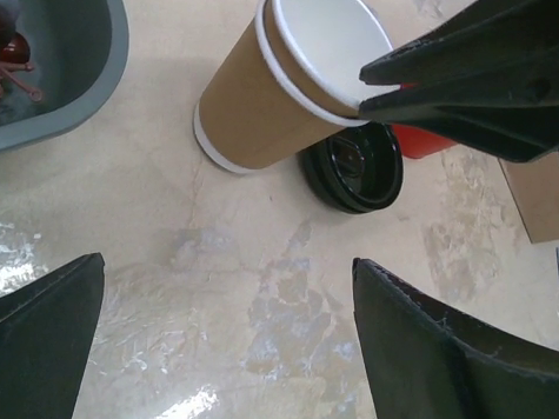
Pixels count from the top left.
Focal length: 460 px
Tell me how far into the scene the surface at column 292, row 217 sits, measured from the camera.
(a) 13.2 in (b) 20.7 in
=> (a) 13.2 in
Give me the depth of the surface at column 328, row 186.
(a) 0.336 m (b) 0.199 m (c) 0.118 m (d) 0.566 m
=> (a) 0.336 m
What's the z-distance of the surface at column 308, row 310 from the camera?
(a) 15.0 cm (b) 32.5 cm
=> (b) 32.5 cm
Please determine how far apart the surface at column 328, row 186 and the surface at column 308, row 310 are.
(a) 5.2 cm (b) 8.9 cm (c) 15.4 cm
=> (b) 8.9 cm
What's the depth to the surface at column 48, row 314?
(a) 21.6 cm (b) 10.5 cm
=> (b) 10.5 cm
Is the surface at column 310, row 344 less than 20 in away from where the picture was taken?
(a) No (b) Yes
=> (b) Yes
